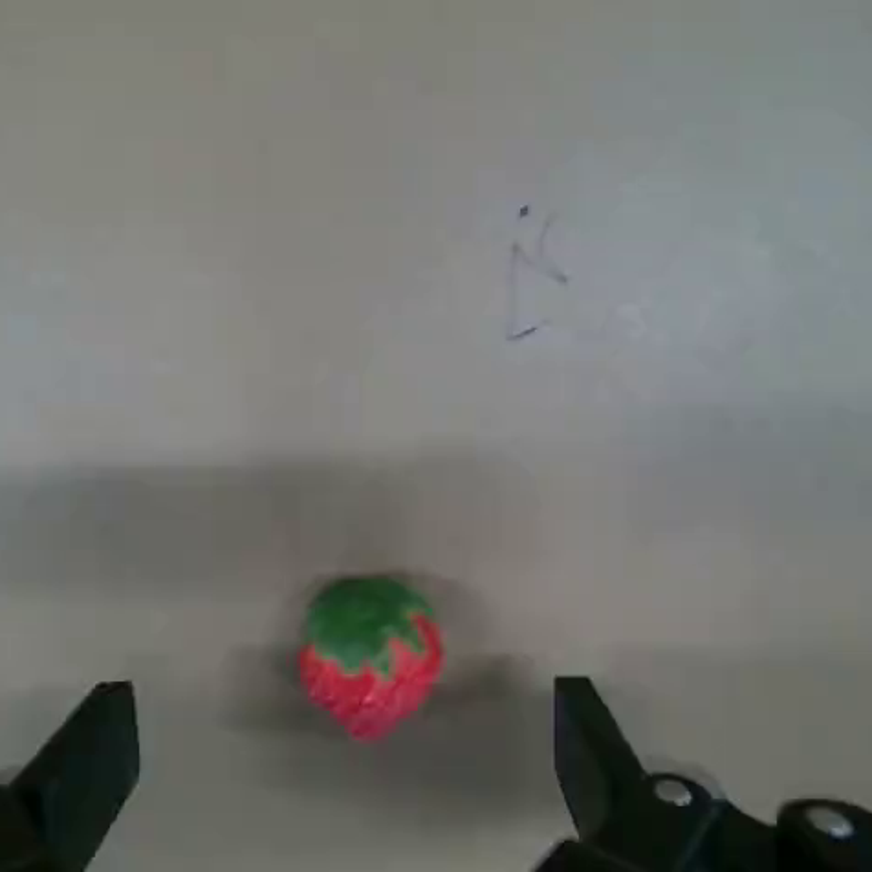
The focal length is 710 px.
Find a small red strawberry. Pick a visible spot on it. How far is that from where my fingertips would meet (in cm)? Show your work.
Where the fingertips would meet: at (351, 684), depth ≈ 15.6 cm
Small red strawberry: at (370, 660), depth ≈ 15.0 cm
Forward = object depth − fingertip depth = 15.0 − 15.6 = -0.6 cm
Right of the fingertips ≈ 0.4 cm
Down from the fingertips ≈ -0.7 cm
Total distance = √(forward² + right² + down²) = √((-0.6)² + 0.4² + (-0.7)²) = 1.0 cm
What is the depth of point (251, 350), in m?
0.17
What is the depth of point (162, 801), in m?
0.18
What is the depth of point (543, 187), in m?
0.17
